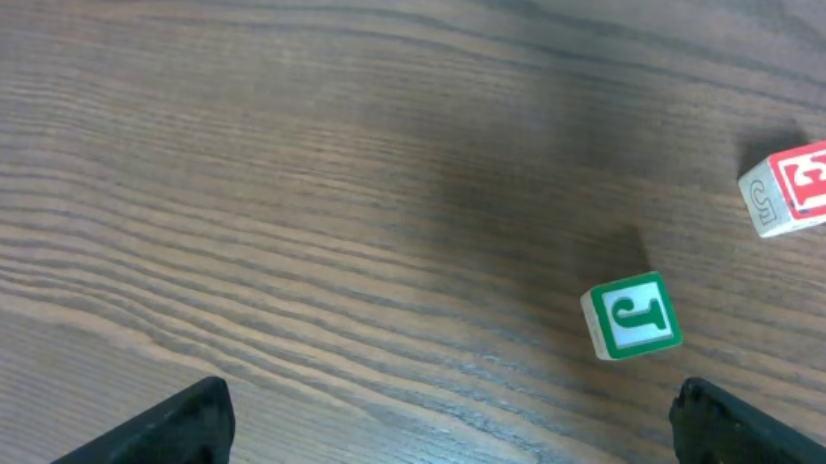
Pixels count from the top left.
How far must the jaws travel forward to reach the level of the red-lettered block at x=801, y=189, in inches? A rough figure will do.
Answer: 5 in
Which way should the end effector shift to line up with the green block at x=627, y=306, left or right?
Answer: right
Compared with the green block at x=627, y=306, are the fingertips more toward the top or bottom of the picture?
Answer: bottom
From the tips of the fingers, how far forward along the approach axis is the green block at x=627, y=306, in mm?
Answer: 93 mm
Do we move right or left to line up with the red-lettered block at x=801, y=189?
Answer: right
